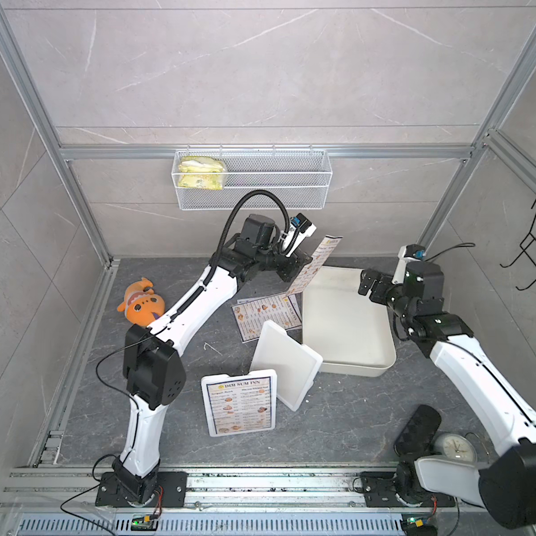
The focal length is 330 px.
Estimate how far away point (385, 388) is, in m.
0.912
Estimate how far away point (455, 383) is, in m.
0.527
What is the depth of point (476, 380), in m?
0.477
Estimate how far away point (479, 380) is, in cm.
47.6
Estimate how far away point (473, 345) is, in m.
0.527
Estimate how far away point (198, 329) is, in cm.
58.4
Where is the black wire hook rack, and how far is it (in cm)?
(531, 244), 77.3 cm
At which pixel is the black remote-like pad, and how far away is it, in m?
(419, 434), 0.805 m
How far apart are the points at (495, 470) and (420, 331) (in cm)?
21.8
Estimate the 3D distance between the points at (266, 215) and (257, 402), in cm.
43.1
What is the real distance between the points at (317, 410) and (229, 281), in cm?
49.2
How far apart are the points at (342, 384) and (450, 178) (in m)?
0.723
